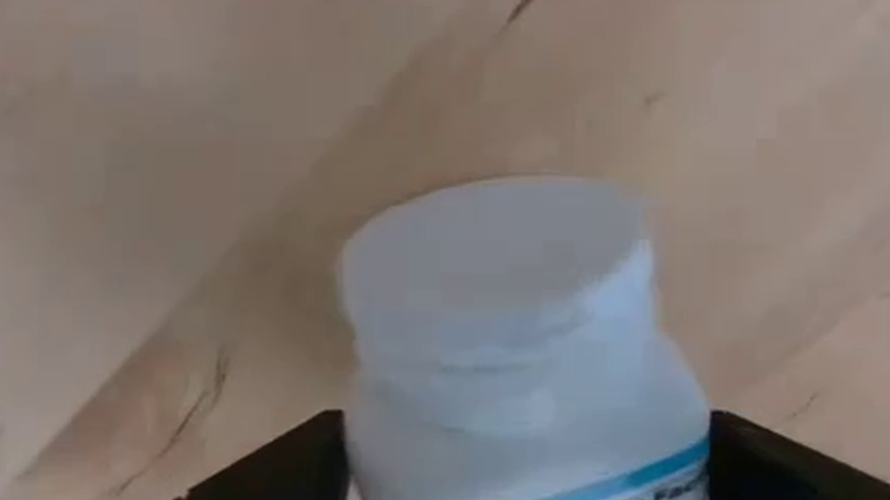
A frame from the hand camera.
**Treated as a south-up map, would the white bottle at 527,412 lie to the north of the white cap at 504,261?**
yes

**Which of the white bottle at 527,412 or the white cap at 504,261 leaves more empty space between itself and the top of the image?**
the white bottle

